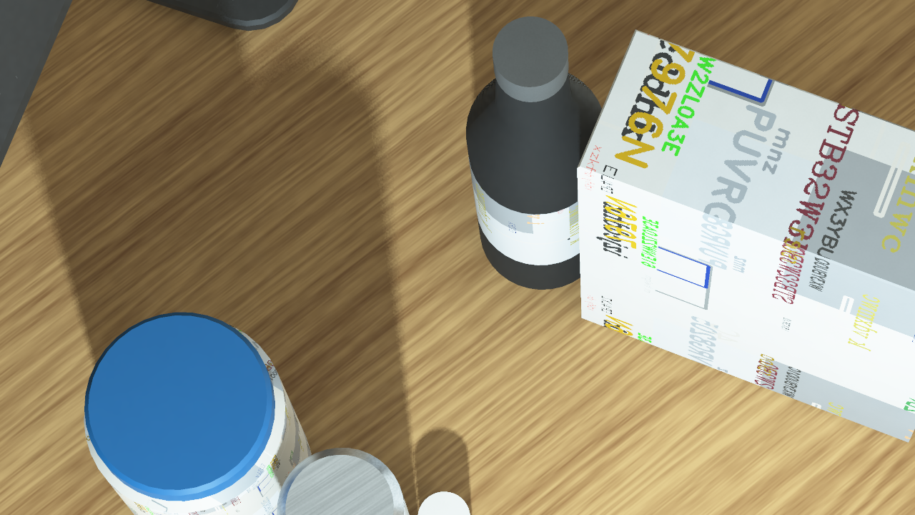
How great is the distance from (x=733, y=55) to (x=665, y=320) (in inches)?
6.27

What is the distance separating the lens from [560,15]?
4.410 feet

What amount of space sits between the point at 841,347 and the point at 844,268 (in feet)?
0.352

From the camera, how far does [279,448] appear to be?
1165 millimetres

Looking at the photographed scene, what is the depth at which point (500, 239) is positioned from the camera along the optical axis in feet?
4.093

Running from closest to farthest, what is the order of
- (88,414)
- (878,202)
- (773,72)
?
(878,202), (88,414), (773,72)

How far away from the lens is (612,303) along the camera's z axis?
1.253 m

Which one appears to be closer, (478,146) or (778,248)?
(778,248)

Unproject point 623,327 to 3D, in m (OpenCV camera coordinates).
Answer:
(0.077, 0.032, 1.283)

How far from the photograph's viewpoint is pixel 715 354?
4.146 feet

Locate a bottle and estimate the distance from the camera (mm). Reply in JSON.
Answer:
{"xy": [530, 156], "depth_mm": 1150}

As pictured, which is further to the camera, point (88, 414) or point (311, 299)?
point (311, 299)

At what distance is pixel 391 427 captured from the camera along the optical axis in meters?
1.288

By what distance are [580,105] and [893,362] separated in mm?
171

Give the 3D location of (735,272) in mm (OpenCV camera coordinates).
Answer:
(114, 6, 1136)

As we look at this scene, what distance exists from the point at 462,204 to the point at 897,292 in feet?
0.976

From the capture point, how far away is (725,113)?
109.4 cm

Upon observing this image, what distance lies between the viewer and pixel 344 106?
1.336 m
